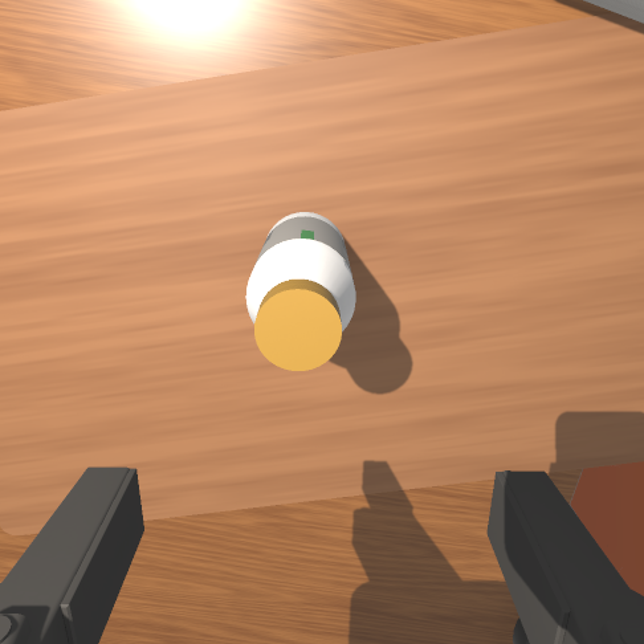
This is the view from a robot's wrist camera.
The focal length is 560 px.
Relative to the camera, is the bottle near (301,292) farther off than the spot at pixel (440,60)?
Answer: No.
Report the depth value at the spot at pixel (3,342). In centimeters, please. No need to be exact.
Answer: Somewhere near 32 centimeters.
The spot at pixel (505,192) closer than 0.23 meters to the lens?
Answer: No.
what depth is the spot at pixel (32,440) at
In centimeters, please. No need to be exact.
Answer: Close to 34 centimeters.
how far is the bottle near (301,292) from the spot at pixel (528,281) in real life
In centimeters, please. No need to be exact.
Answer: Looks like 17 centimeters.
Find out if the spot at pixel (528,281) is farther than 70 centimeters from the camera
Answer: No.
